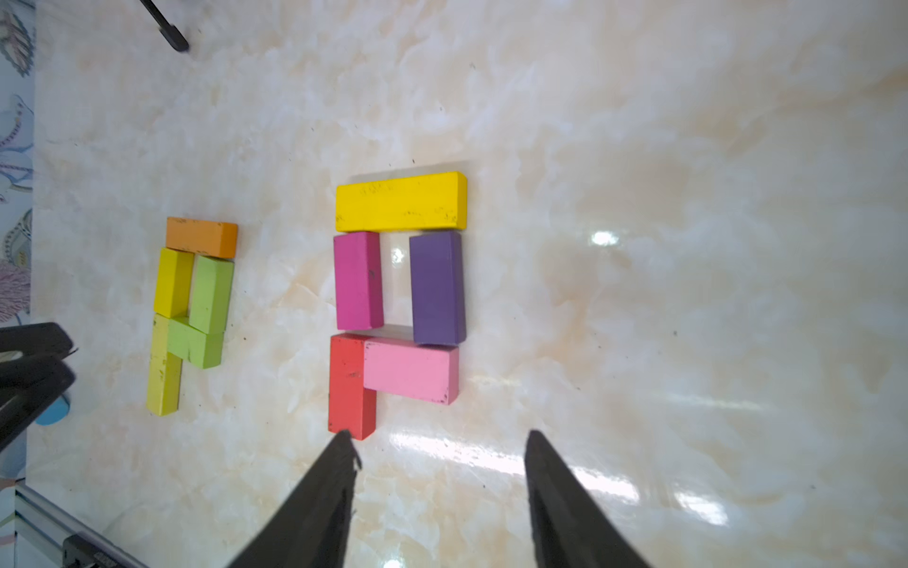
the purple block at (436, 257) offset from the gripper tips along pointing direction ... 11 cm.
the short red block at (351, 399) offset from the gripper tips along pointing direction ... 9 cm.
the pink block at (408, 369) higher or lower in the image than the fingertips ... Higher.
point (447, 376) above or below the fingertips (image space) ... Above.
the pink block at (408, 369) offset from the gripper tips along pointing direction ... 9 cm.
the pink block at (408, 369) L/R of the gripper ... Left.
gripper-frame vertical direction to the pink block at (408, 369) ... Down.
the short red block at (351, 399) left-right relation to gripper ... Left.
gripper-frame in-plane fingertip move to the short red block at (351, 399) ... 6 cm left / 7 cm down.
